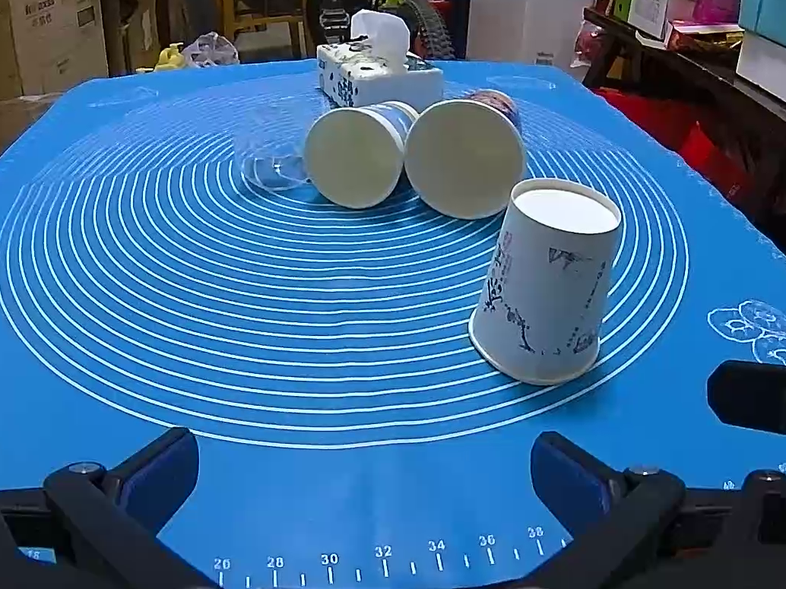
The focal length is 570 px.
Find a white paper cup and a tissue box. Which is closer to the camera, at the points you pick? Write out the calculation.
White paper cup: at (542, 303), depth: about 24.1 cm
Tissue box: at (352, 77), depth: about 49.7 cm
Depths: 24.1 < 49.7
Closer: white paper cup
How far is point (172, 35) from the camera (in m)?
1.884
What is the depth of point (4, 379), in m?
0.250
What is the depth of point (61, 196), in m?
0.404
